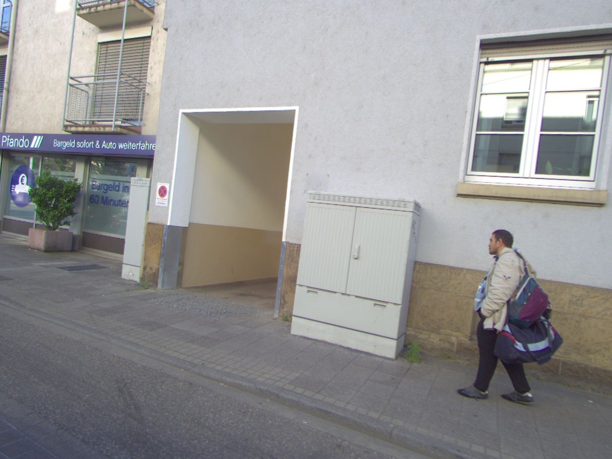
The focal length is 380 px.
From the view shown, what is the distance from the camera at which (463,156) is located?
184 inches

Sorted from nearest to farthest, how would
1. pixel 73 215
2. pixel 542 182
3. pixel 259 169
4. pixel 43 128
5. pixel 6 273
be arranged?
pixel 542 182, pixel 6 273, pixel 259 169, pixel 73 215, pixel 43 128

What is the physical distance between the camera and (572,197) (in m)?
4.09

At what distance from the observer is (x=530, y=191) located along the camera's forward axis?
427 cm

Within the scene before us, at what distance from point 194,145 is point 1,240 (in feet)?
25.1

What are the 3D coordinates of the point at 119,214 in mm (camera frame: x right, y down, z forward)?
(-4610, -362, 9505)

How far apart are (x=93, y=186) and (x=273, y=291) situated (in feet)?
19.1

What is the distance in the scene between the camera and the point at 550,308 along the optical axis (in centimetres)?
324

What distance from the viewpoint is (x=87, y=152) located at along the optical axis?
932 centimetres

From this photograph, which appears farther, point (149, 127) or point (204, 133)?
point (149, 127)

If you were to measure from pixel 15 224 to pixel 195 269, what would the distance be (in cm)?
755

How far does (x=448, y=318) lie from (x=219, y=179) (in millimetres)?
5268

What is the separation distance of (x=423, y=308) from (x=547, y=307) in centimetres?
168

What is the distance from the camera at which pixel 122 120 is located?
9.61 metres

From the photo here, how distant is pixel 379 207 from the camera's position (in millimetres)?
4544

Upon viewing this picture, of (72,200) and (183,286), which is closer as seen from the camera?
(183,286)

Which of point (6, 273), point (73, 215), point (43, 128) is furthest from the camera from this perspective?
point (43, 128)

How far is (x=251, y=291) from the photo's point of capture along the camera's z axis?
779cm

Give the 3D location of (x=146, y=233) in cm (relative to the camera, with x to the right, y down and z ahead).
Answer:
(-289, 7, 697)

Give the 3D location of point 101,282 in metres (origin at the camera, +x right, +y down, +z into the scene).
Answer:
(-3.71, 0.93, 6.94)

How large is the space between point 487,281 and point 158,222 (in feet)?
18.2

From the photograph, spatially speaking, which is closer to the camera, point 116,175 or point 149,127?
point 149,127

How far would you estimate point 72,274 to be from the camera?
733 cm
